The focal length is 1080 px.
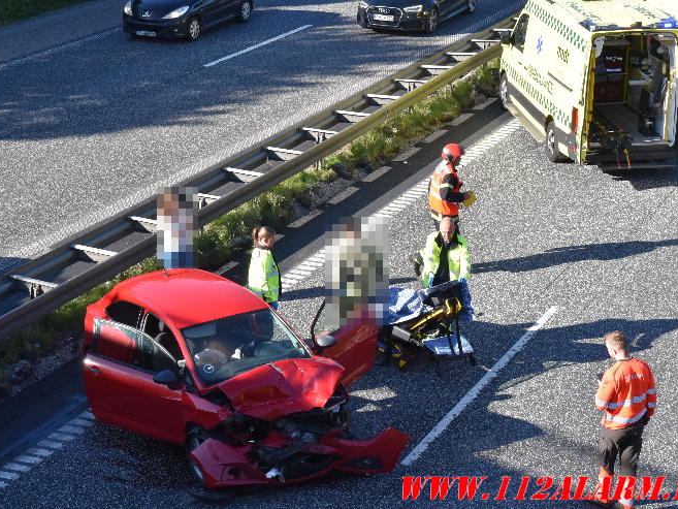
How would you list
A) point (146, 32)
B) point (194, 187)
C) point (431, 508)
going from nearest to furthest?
point (431, 508)
point (194, 187)
point (146, 32)

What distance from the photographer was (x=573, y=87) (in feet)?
49.9

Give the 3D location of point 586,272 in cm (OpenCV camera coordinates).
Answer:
(300, 21, 1304)

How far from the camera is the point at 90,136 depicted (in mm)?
17317

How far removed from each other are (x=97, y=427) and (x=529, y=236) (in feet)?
21.2

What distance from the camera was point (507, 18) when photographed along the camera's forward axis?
22864mm

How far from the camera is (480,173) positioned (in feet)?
52.4

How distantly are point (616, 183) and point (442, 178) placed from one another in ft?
13.2

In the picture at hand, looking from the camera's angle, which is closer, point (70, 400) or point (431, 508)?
point (431, 508)

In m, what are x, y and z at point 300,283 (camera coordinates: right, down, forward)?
(-0.45, 0.34, 12.75)

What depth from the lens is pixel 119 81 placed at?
787 inches

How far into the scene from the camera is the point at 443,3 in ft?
75.6

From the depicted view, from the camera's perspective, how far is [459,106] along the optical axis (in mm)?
18554

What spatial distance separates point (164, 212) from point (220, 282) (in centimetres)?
179

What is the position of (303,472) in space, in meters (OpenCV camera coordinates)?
(-0.29, 1.77, 8.79)

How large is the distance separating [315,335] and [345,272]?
26.0 inches

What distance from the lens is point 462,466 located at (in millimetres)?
9362

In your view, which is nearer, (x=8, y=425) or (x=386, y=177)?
(x=8, y=425)

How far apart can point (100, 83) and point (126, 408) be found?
1163 cm

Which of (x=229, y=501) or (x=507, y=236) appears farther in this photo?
(x=507, y=236)

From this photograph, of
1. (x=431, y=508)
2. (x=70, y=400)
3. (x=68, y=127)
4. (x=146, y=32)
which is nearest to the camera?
(x=431, y=508)

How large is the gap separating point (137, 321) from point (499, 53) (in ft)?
37.8

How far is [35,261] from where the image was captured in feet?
37.8
